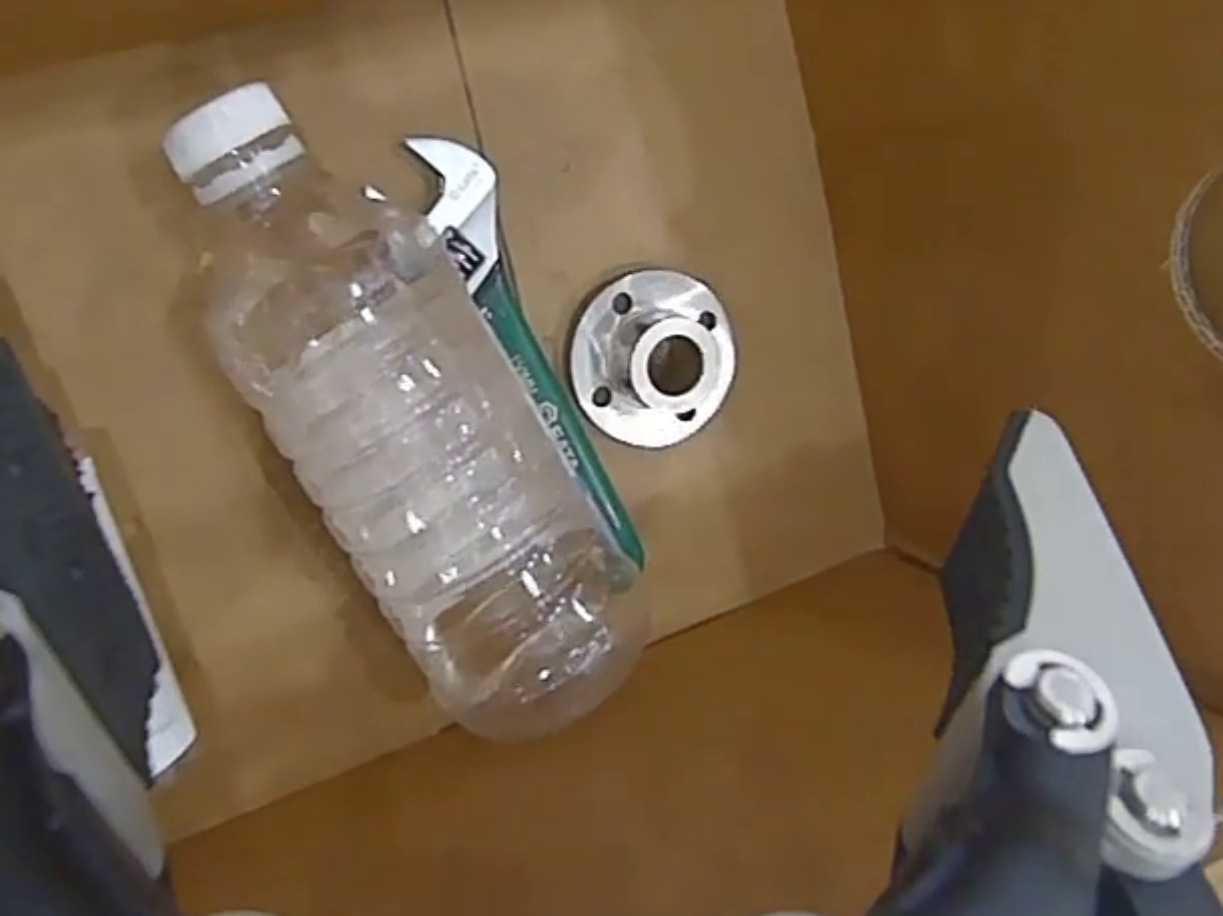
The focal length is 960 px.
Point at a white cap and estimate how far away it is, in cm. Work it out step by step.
Position in the image: (235, 119)
Edges: (176, 171), (286, 110)
Apparent span = √((286 − 176)² + (171 − 110)²) = 126 px
Real span ≈ 3.1 cm
Depth = focal length × real span / apparent span = 960 × 3.1 / 126 = 23.6 cm
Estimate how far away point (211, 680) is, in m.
0.267
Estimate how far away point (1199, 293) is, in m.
0.204
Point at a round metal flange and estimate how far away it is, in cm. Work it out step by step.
Position in the image: (654, 353)
Edges: (651, 269), (651, 447)
Apparent span = 447 − 269 = 178 px
Real span ≈ 5.4 cm
Depth = focal length × real span / apparent span = 960 × 5.4 / 178 = 29.1 cm
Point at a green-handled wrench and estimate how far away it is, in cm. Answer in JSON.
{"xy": [468, 185], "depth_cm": 26.9}
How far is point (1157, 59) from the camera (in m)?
0.197
